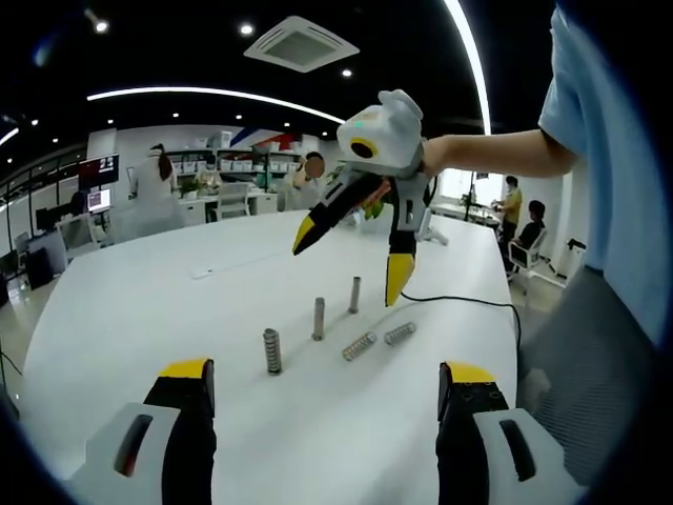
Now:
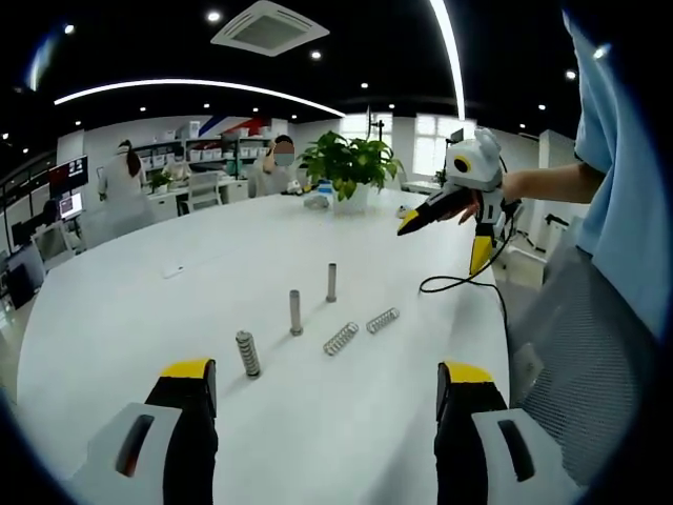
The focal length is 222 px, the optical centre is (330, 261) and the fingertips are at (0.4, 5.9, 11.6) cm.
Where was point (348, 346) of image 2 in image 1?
[365, 354]
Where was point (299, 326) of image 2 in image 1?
[321, 332]
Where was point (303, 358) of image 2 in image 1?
[322, 361]
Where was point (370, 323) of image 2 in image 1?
[388, 334]
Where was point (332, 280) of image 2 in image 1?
[356, 292]
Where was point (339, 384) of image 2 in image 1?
[354, 387]
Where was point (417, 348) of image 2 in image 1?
[430, 361]
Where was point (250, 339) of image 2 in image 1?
[276, 337]
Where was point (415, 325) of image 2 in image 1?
[430, 340]
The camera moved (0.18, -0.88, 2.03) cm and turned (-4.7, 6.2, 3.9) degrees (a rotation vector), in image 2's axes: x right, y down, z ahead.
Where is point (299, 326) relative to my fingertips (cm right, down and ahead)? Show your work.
Same point in image 1: (321, 332)
Lens distortion: small
Without the rotation = (321, 332) rotated by (4.7, -6.2, -3.9) degrees = (301, 314)
Disparity in y = 314 - 326 = -12 px
Pixels from centre = 314 - 261 = 53 px
Depth = (focal length * move down - pixels from centre * move ahead) / disparity = (222 * (-0.88) - 53 * 2.03) / (-12) = (-195.36 - 107.59) / (-12) = -302.95 / (-12) = 25.2 cm
Right of the camera ≈ -3.7 cm
Down from the camera ≈ 7.6 cm
Offset = (right, down, depth) - fingertips = (-3.7, 7.6, 25.2) - (0.4, 5.9, 11.6) = (-4.1, 1.7, 13.6) cm
Between the fingers? no
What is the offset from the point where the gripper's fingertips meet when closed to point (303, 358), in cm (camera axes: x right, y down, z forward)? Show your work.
Same point in image 1: (322, 361)
Lens distortion: small
Without the rotation = (322, 361) rotated by (4.7, -6.2, -3.9) degrees = (305, 342)
Disparity in y = 342 - 358 = -16 px
Pixels from centre = 342 - 261 = 81 px
Depth = (focal length * move down - pixels from centre * move ahead) / disparity = (222 * (-0.88) - 81 * 2.03) / (-16) = (-195.36 - 164.43) / (-16) = -359.79 / (-16) = 22.5 cm
Right of the camera ≈ -3.0 cm
Down from the camera ≈ 10.4 cm
Offset = (right, down, depth) - fingertips = (-3.0, 10.4, 22.5) - (0.4, 5.9, 11.6) = (-3.4, 4.5, 10.9) cm
Between the fingers? no
